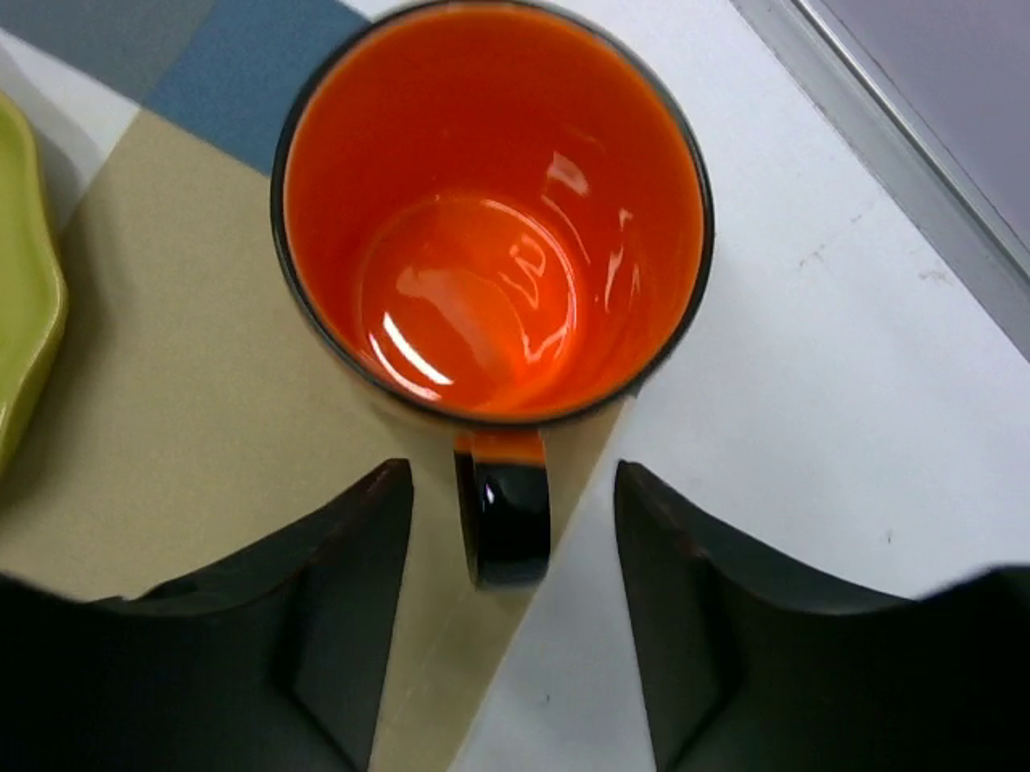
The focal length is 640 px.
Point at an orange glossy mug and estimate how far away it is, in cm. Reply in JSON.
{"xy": [494, 221], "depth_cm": 19.0}
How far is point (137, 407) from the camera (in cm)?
18.3
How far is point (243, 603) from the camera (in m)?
0.07
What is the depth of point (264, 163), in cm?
19.8
